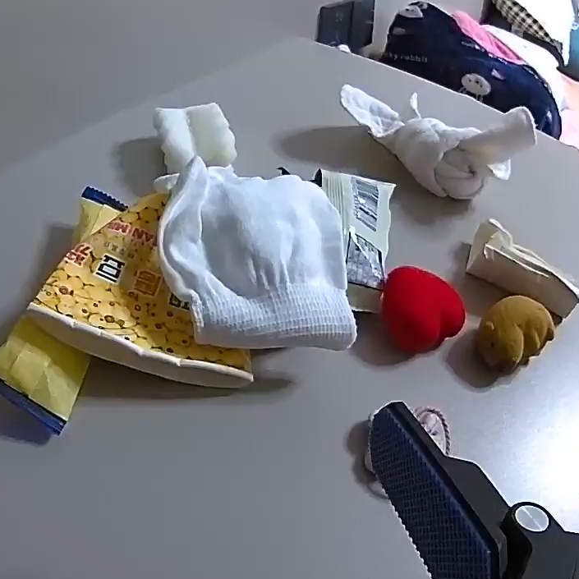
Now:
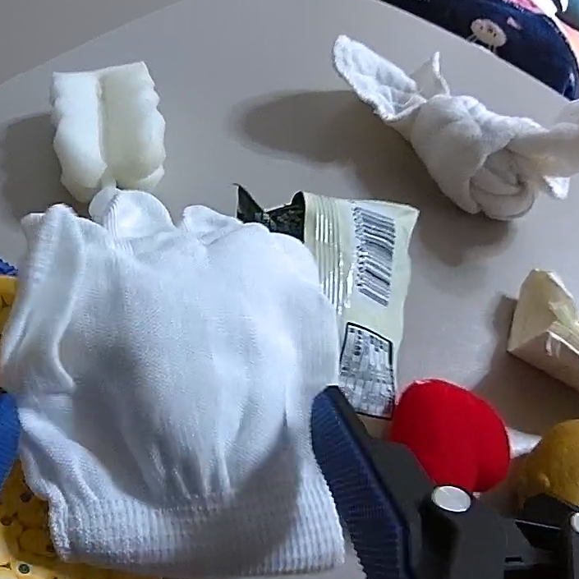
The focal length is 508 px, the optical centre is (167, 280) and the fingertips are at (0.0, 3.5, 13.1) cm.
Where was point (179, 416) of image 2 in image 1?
[261, 244]
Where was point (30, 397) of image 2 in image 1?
[178, 244]
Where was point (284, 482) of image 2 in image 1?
[318, 285]
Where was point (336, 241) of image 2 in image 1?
[341, 193]
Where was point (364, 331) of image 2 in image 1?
[360, 238]
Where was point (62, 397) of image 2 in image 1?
[197, 244]
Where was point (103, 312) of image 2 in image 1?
[218, 203]
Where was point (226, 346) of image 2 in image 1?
[282, 217]
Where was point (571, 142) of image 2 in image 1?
[500, 136]
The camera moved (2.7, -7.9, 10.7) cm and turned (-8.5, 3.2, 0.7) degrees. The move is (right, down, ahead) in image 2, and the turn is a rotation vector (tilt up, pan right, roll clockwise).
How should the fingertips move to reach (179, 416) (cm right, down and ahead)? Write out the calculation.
In image 1: (261, 244)
Lens distortion: small
Corrected for the turn = (261, 244) rotated by (8.5, -3.2, -0.7) degrees = (233, 167)
Parallax in y = 167 − 416 = -249 px
Pixels from centre = 167 − 280 = -113 px
Depth = (focal length × move down − pixels from centre × move ahead) / parallax = (508 × (-7.9) − (-113) × 10.7) / (-249) = (-4013.2 − (-1209.1)) / (-249) = -2804.1 / (-249) = 11.3 cm
Right of the camera = (x − centre x) × depth / focal length = (179 − 167) × 11.3 / 508 = 0.3 cm
Down from the camera = (y − centre y) × depth / focal length = (416 − 280) × 11.3 / 508 = 3.0 cm
Offset = (right, down, depth) − fingertips = (0.3, 3.0, 11.3) − (0.0, 3.5, 13.1) = (0.3, -0.5, -1.8) cm
If I closed now, would that point be between the fingertips? yes
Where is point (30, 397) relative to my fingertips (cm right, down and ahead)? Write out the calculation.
In image 1: (178, 244)
Lens distortion: small
Corrected for the turn = (178, 244) rotated by (8.5, -3.2, -0.7) degrees = (149, 167)
Parallax in y = 167 − 397 = -230 px
Pixels from centre = 167 − 280 = -113 px
Depth = (focal length × move down − pixels from centre × move ahead) / parallax = (508 × (-7.9) − (-113) × 10.7) / (-230) = (-4013.2 − (-1209.1)) / (-230) = -2804.1 / (-230) = 12.2 cm
Right of the camera = (x − centre x) × depth / focal length = (30 − 167) × 12.2 / 508 = -3.3 cm
Down from the camera = (y − centre y) × depth / focal length = (397 − 280) × 12.2 / 508 = 2.8 cm
Offset = (right, down, depth) − fingertips = (-3.3, 2.8, 12.2) − (0.0, 3.5, 13.1) = (-3.3, -0.7, -0.9) cm
If I closed now, would that point be between the fingertips? maybe
